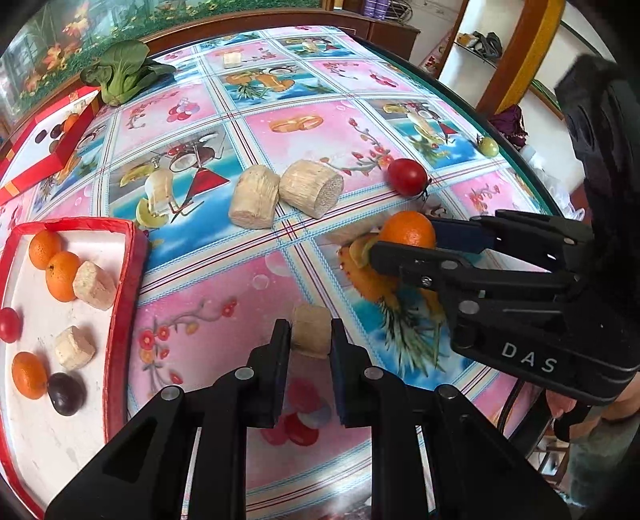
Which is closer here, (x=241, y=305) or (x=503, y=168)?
(x=241, y=305)

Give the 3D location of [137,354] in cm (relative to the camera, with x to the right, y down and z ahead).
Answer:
(-10.2, 5.5, 11.5)

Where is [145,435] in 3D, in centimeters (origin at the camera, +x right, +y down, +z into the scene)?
(-4.9, 5.2, 4.8)

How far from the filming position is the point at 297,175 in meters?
0.14

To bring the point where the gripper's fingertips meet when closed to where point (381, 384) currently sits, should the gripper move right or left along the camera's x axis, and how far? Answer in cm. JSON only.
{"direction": "right", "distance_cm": 2.4}

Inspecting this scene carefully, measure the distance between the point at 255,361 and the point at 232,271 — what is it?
6.9 centimetres

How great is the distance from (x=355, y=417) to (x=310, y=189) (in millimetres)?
119

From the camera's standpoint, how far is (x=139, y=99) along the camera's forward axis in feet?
0.77

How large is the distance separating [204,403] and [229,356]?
5.5cm

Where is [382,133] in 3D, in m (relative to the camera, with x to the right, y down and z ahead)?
(0.075, -0.130, 0.217)

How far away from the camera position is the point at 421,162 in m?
0.20

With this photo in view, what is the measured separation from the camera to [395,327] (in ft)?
0.45

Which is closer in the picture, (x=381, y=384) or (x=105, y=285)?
(x=381, y=384)

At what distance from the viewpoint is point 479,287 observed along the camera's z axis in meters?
0.07

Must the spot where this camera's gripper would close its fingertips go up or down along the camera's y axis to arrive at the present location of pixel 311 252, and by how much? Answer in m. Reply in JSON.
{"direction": "up", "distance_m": 0.041}

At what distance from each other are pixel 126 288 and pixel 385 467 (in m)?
0.14

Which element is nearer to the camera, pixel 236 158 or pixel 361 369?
pixel 361 369

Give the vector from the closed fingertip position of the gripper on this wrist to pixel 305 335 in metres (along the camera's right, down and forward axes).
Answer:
(-0.001, -0.002, -0.023)

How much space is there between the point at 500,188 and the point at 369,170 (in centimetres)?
17.1

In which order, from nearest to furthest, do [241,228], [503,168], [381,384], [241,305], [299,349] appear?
[381,384] → [299,349] → [241,305] → [241,228] → [503,168]

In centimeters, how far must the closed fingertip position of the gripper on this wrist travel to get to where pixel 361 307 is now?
3.4

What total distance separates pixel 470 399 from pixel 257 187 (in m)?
0.19

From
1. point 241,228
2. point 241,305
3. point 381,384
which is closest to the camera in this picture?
point 381,384

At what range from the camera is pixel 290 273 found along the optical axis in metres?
0.15

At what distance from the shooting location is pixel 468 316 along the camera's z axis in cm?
6.1

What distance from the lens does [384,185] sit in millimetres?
185

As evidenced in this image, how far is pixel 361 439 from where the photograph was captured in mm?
107
